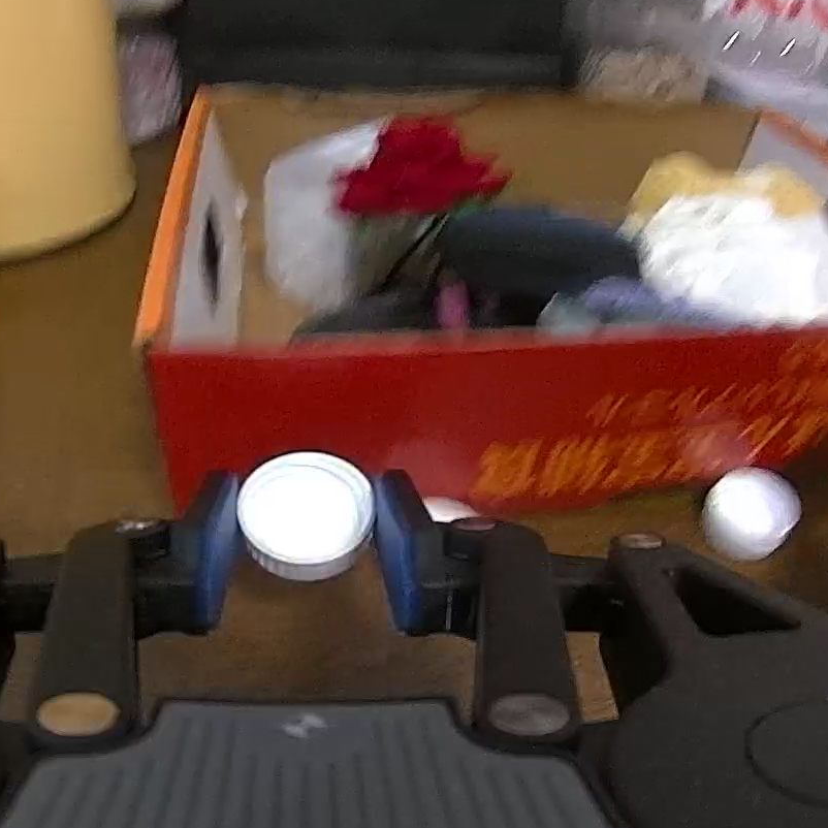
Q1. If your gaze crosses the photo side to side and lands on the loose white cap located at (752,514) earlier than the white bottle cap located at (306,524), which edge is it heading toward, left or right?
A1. left

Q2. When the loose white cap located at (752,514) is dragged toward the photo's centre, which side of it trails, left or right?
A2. right

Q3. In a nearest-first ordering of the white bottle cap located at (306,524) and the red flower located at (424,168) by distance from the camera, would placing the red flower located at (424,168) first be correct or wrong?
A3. wrong

